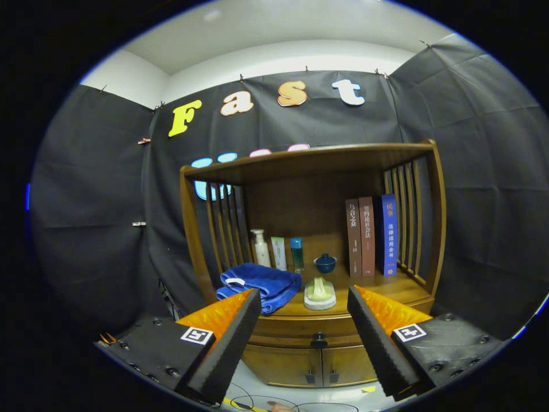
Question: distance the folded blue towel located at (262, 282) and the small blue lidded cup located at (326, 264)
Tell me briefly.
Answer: Approximately 22.0 cm.

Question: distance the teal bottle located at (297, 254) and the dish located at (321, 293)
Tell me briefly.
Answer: Approximately 23.4 cm.

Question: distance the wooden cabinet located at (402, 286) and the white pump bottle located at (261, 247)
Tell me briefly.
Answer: Approximately 45.4 cm.

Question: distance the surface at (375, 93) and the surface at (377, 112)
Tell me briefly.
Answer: Approximately 23.4 cm.

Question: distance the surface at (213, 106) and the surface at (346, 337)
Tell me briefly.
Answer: Approximately 161.8 cm.

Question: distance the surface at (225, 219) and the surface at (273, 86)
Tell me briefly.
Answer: Approximately 122.0 cm.

